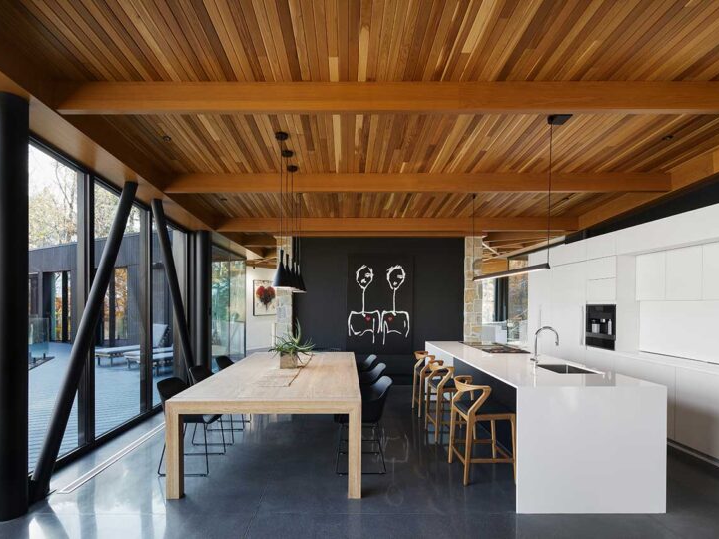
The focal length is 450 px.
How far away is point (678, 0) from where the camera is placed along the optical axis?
2.07 m

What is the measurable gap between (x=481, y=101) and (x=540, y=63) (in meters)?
0.38

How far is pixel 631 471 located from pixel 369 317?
548 centimetres

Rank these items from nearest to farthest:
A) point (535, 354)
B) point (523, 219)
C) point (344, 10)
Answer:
point (344, 10) → point (535, 354) → point (523, 219)

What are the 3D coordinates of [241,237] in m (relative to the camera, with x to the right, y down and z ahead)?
(-2.45, -0.67, 9.38)

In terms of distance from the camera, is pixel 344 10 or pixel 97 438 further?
pixel 97 438

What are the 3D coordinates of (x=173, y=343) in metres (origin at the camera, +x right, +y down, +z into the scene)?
(-2.72, 1.09, 6.63)

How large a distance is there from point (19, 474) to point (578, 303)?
20.3ft

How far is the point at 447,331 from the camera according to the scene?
825 centimetres

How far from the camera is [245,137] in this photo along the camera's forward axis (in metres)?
3.84

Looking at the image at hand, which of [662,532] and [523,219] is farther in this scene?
[523,219]

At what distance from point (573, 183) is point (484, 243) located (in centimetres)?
478

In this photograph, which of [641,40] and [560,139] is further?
[560,139]

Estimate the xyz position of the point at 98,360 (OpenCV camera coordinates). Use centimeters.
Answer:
(-254, 89, 445)

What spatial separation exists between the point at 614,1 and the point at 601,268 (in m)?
4.22

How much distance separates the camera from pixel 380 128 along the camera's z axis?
3.61 metres

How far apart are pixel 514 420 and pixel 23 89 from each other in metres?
3.94

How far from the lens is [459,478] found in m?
3.60

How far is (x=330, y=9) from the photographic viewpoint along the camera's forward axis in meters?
2.17

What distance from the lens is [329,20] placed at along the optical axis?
2.25 m

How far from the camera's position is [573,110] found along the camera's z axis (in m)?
2.83

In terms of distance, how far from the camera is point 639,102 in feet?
9.17

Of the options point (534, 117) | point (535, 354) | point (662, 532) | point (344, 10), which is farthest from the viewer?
point (535, 354)
